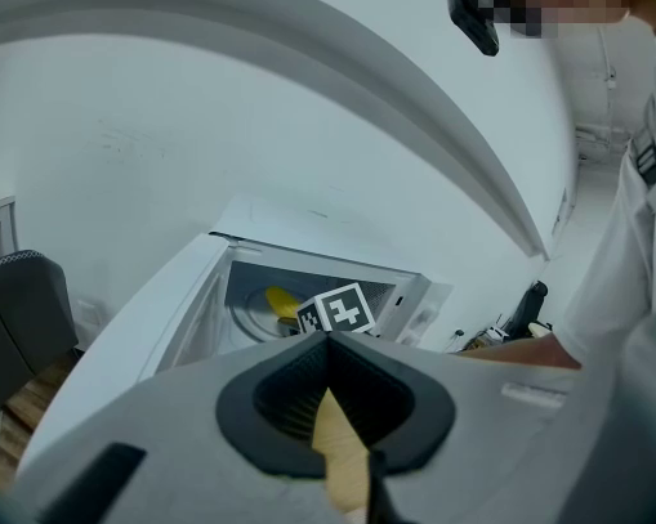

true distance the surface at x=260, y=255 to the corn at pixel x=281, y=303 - 20.8 cm.
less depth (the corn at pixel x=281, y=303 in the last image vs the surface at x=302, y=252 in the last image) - The surface at x=302, y=252 in the last image.
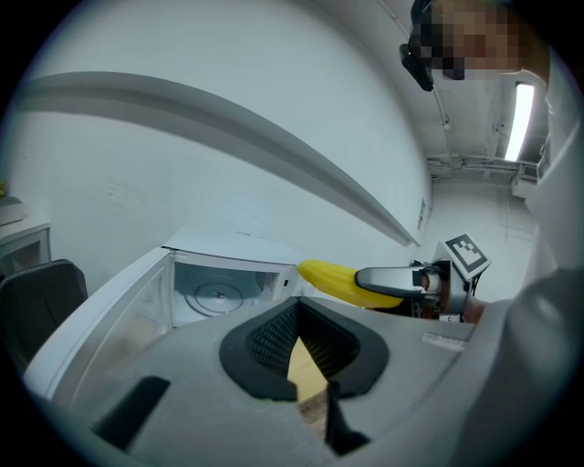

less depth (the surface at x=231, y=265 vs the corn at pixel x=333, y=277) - The corn at pixel x=333, y=277.
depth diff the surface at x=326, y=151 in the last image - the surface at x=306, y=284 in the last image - 22.4 cm.
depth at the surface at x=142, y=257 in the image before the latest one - 46.3 cm.
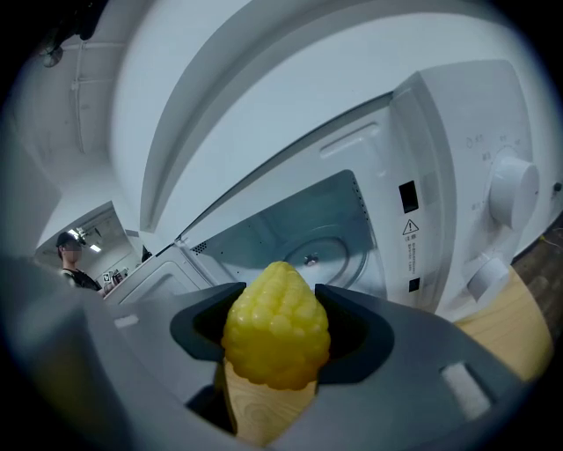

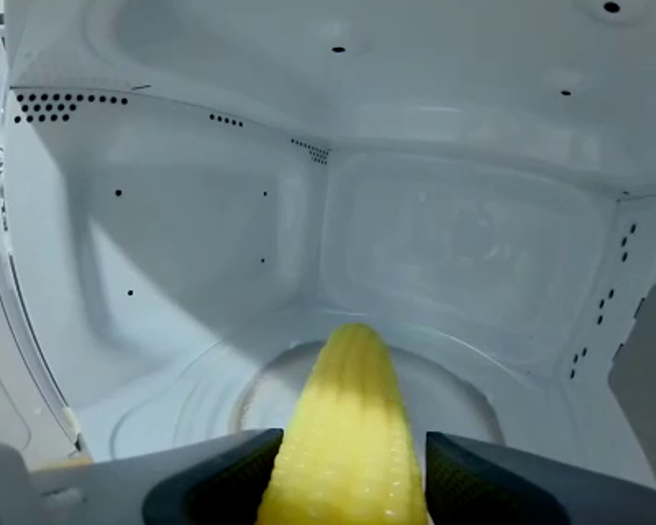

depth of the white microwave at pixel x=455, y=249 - 21.5 cm.
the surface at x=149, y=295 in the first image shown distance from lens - 9.0 cm.
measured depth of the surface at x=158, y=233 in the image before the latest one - 142.3 cm.
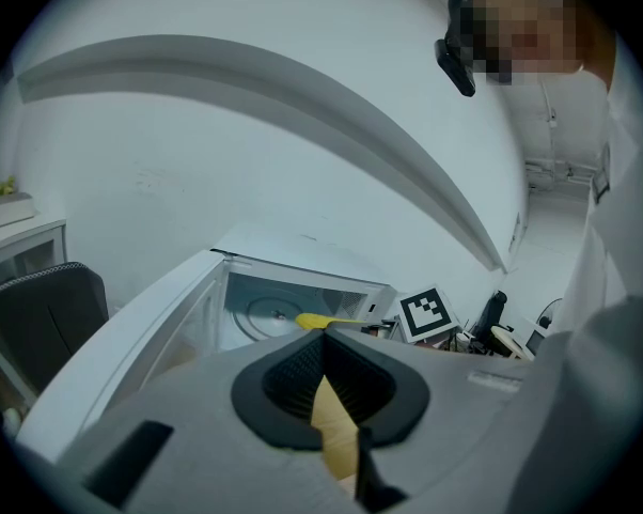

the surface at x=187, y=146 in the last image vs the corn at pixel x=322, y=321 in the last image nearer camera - The corn at pixel x=322, y=321 in the last image.
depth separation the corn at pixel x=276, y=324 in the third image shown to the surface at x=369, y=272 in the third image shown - 11.7 cm.
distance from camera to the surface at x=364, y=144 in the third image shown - 6.9 cm.
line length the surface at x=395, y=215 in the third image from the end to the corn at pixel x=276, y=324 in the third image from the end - 11.2 cm.
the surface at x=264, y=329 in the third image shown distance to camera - 6.6 cm.
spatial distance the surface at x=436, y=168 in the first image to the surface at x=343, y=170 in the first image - 43.3 cm.
